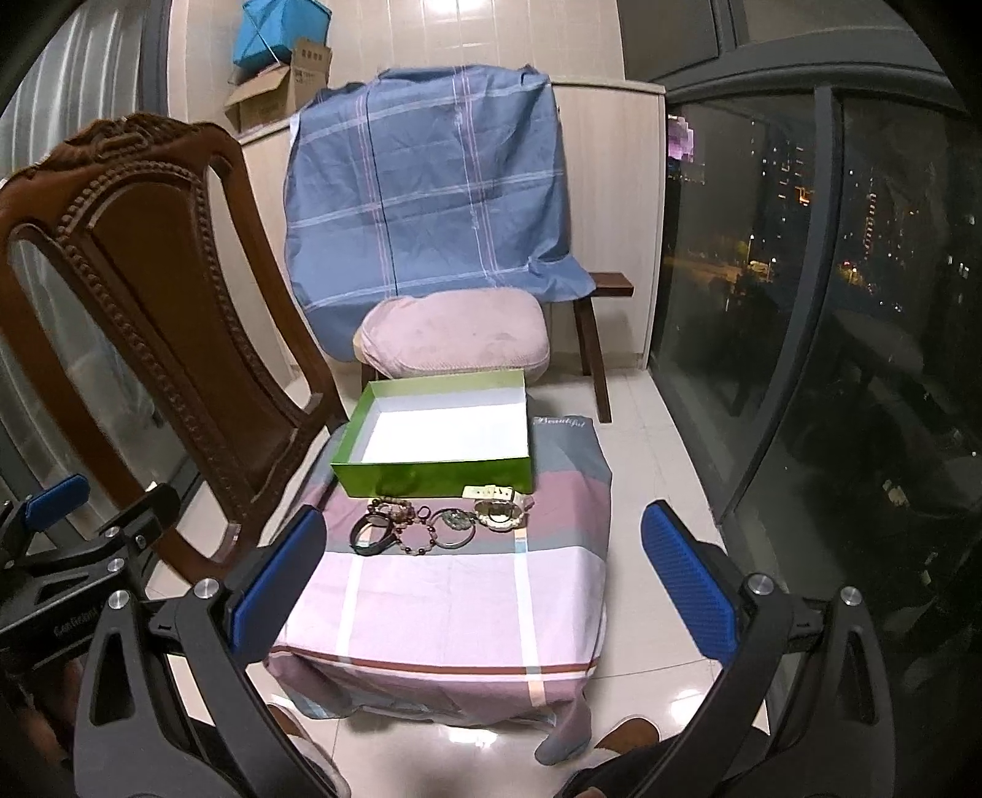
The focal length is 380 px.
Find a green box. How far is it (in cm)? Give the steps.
Location: (417, 436)
Edges: (340, 442), (528, 431)
Span in pixels = √((528 − 340)² + (442 − 431)²) = 188 px
Real span ≈ 29.3 cm
Depth = focal length × real span / span in pixels = 380 × 29.3 / 188 = 59.2 cm
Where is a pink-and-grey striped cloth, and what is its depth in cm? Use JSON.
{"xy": [485, 633], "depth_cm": 34.9}
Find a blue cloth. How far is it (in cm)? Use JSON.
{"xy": [428, 181], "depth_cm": 104.4}
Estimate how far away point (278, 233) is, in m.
1.204
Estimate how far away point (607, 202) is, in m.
1.082
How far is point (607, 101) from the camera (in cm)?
87.3
